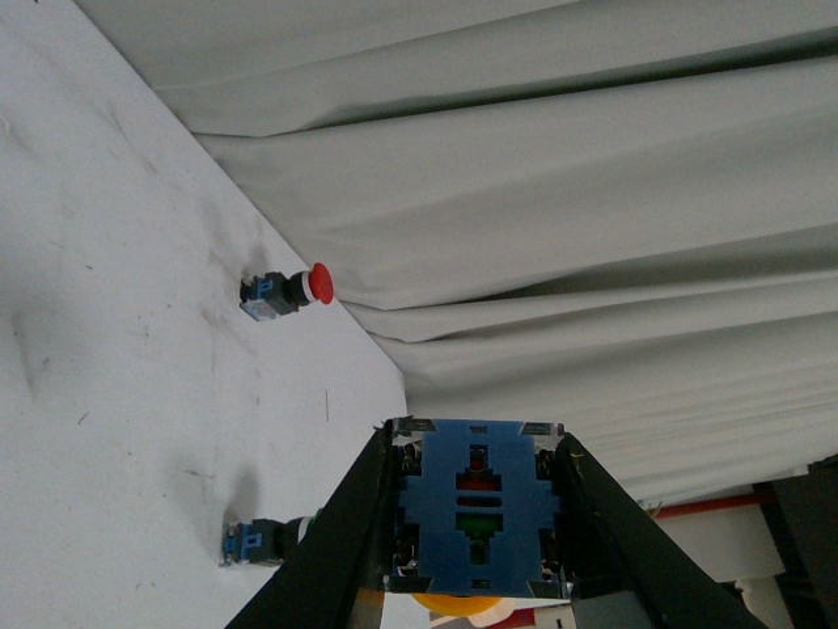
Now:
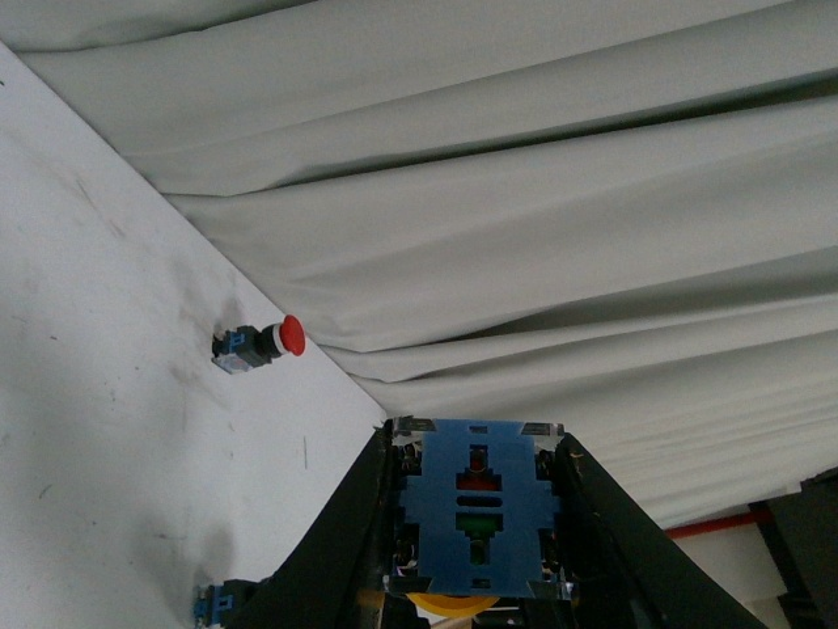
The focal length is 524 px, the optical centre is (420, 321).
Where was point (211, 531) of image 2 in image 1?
[239, 472]
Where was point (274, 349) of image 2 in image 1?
[302, 296]
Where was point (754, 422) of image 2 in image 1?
[772, 398]
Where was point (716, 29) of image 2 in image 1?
out of view
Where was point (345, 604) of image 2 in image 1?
on the gripper
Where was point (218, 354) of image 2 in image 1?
[245, 299]
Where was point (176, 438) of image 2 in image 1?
[205, 379]
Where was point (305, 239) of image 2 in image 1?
[335, 186]
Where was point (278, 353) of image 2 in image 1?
[306, 300]
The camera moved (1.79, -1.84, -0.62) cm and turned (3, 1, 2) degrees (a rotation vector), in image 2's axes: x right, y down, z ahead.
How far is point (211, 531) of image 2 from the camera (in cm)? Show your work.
Match in image 1: (239, 472)
Lens distortion: small
With the camera's turn undone = (239, 472) rotated by (-3, -1, -2) degrees = (232, 510)
Disparity in x = 232 - 211 = 21 px
Pixels from centre = 232 - 420 = -188 px
Depth = (focal length · move right - pixels from centre · move ahead) / disparity = (524 · 1.79 - (-188) · (-0.62)) / 21 = (937.96 - 116.56) / 21 = 821.4 / 21 = 39.1 cm
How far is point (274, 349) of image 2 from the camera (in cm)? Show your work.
Match in image 1: (302, 296)
Lens distortion: small
With the camera's turn undone = (302, 296) rotated by (-3, -1, -2) degrees = (292, 328)
Disparity in y = 328 - 349 = -21 px
Pixels from centre = 328 - 321 = 7 px
Depth = (focal length · move down - pixels from centre · move ahead) / disparity = (524 · (-1.84) - 7 · (-0.62)) / (-21) = (-964.16 - (-4.34)) / (-21) = -959.82 / (-21) = 45.7 cm
